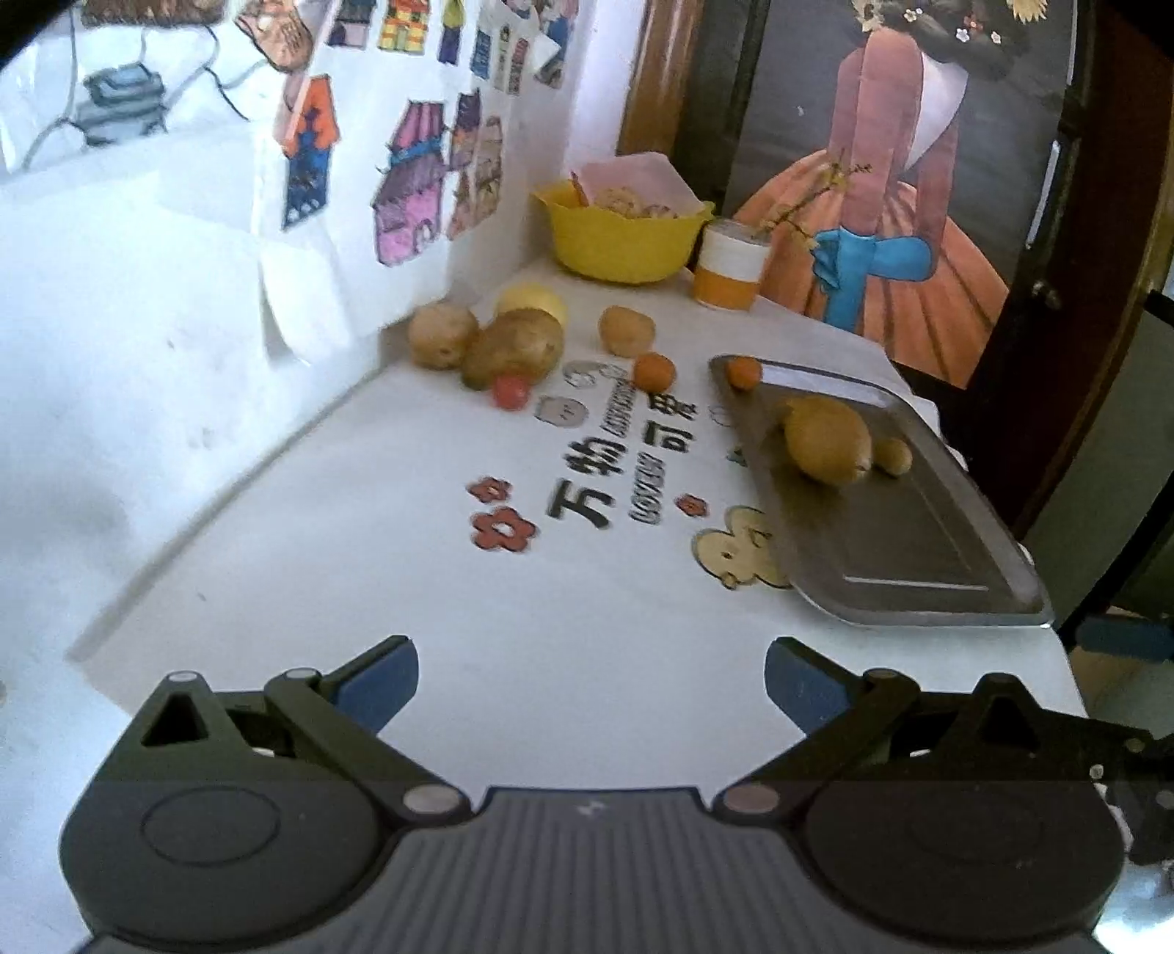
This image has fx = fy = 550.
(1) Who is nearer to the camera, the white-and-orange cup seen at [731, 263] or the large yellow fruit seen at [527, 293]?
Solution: the large yellow fruit
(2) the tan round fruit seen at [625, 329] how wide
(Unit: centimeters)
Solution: 4.7 cm
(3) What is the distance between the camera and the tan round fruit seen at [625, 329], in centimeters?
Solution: 42.1 cm
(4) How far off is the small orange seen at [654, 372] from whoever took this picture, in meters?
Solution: 0.386 m
